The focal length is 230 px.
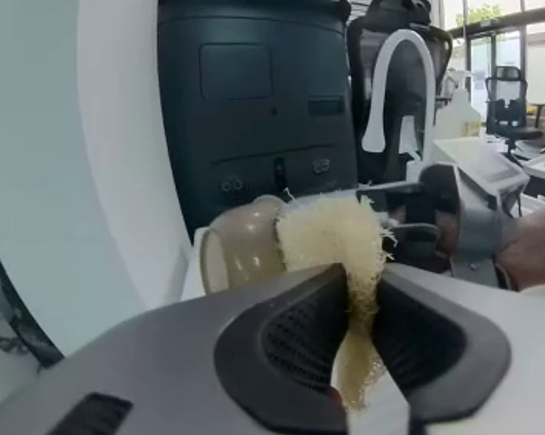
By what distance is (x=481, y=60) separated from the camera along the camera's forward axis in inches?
108.18

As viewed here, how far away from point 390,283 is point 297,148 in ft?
1.703

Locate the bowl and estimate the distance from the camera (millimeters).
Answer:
(240, 248), 163 millimeters

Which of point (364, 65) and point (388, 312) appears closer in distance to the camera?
point (388, 312)

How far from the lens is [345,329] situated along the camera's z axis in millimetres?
111

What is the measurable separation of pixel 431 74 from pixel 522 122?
2.621m

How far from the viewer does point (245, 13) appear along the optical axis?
39.8 cm

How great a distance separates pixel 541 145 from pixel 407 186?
316.3 centimetres

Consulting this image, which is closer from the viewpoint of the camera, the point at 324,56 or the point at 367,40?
the point at 324,56

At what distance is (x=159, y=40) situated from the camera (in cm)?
40.9

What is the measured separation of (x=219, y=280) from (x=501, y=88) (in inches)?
119.30

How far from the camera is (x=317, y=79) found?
0.503 m

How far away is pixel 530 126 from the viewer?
4.210ft

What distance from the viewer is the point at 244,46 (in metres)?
0.432

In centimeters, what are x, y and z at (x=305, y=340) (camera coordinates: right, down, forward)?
(1.0, 4.6, 8.7)

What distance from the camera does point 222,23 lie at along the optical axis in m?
0.402

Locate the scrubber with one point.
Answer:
[336,239]

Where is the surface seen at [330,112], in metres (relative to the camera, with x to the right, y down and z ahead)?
(0.141, -0.272, 0.551)

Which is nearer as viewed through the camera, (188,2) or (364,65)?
(188,2)
